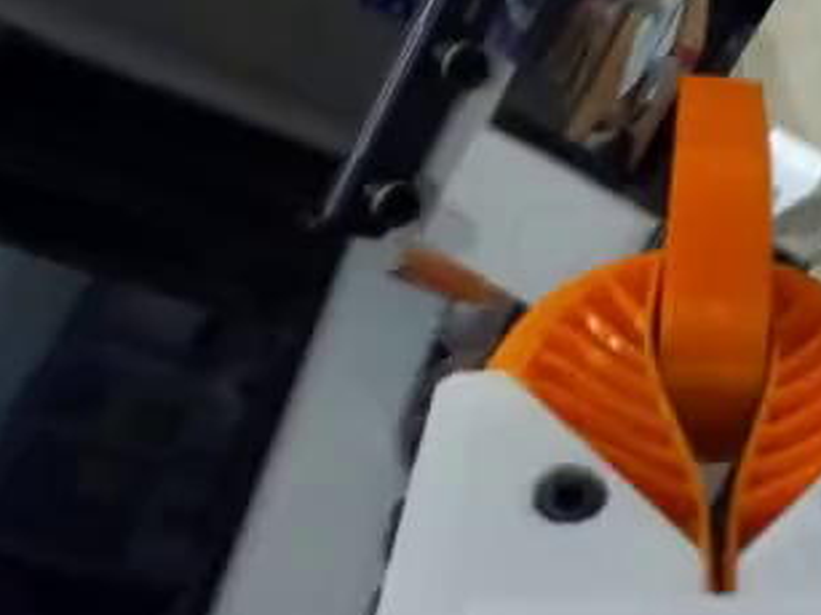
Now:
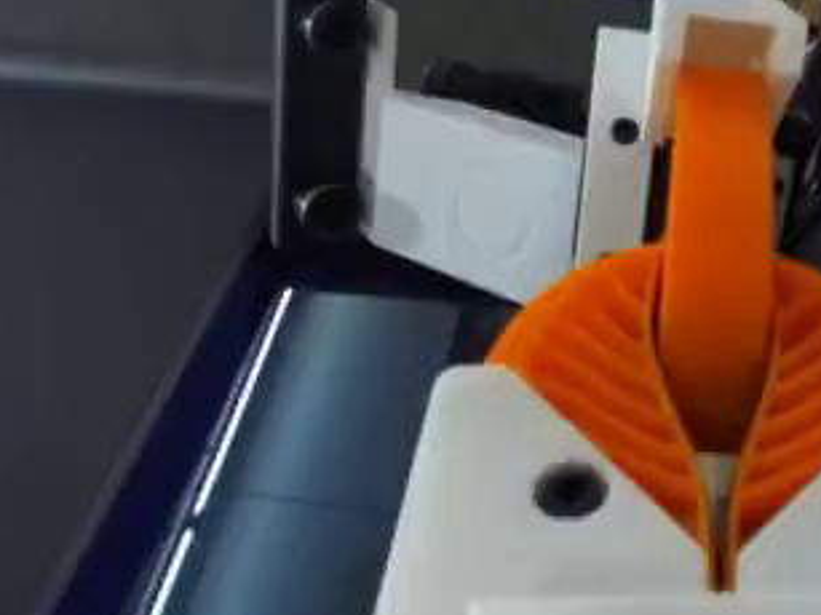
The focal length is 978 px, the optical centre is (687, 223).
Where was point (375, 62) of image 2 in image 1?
[477, 99]
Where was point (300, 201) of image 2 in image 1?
[375, 192]
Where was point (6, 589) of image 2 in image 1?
out of view
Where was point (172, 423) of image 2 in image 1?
out of view
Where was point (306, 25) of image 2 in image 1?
[437, 54]
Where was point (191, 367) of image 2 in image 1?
out of view
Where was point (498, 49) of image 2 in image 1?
[252, 35]
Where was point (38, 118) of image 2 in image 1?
out of view
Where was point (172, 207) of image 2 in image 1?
out of view
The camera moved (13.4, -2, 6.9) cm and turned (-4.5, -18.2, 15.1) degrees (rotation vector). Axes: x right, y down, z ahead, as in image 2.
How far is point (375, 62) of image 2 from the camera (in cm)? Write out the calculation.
In image 1: (477, 99)
Lens distortion: small
Corrected for the turn = (477, 99) rotated by (4.5, 18.2, -15.1) degrees = (752, 42)
Parallax in x = 752 - 375 = 377 px
Pixels from centre = 752 - 687 = 65 px
Depth = (focal length * move right - pixels from centre * move ahead) / parallax = (978 * 13.4 - 65 * 6.9) / 377 = (13105.2 - 448.5) / 377 = 12656.7 / 377 = 33.6 cm
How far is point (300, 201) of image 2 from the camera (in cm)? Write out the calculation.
In image 1: (375, 192)
Lens distortion: small
Corrected for the turn = (375, 192) rotated by (4.5, 18.2, -15.1) degrees = (685, 157)
Parallax in x = 685 - 300 = 385 px
Pixels from centre = 685 - 687 = -2 px
Depth = (focal length * move right - pixels from centre * move ahead) / parallax = (978 * 13.4 - (-2) * 6.9) / 385 = (13105.2 - (-13.8)) / 385 = 13119 / 385 = 34.1 cm
